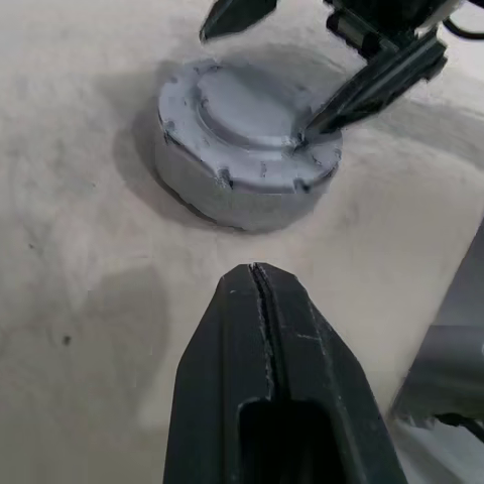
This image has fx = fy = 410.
Ignore everything else; how wide is the round grey motor housing, in centimeters?
8.4
Tell me the distance from the viewpoint to the round grey motor housing. I need it in centimeters.
17.5
